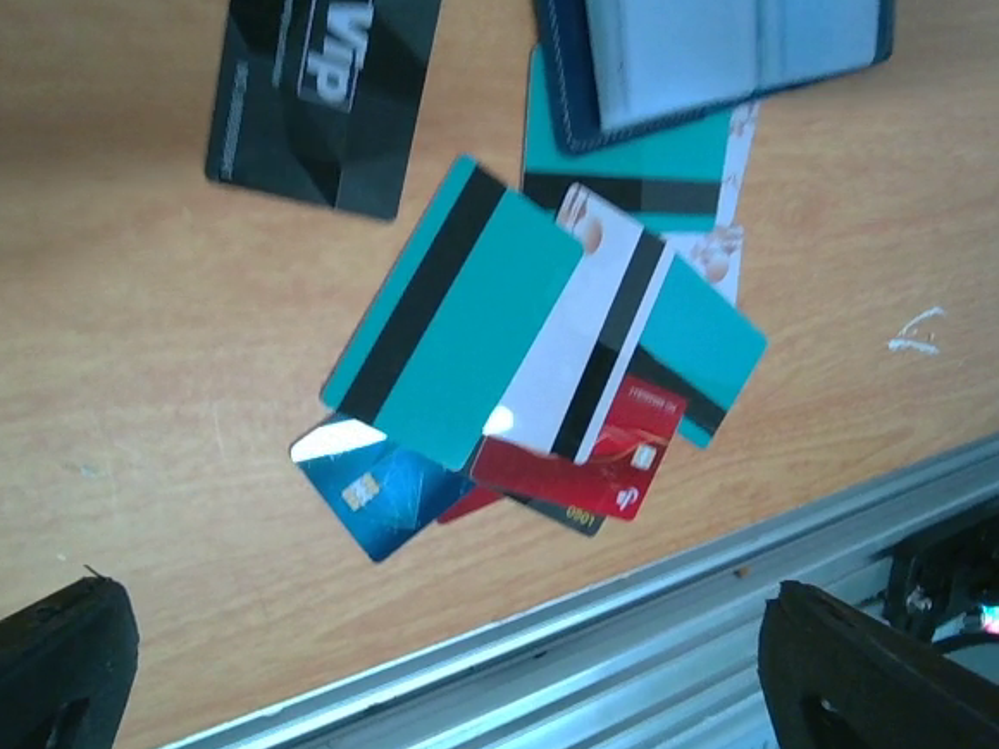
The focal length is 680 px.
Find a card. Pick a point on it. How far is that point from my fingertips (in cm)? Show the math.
Where the fingertips would meet: at (446, 619), depth ≈ 9.5 cm
Card: at (328, 50), depth ≈ 17.4 cm
Forward = object depth - fingertip depth = 17.4 - 9.5 = 7.9 cm
Right of the fingertips ≈ -3.0 cm
Down from the fingertips ≈ -11.9 cm
Total distance = √(forward² + right² + down²) = √(7.9² + (-3.0)² + (-11.9)²) = 14.6 cm
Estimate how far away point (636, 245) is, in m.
0.234
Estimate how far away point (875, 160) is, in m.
0.281
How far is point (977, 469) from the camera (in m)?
0.404
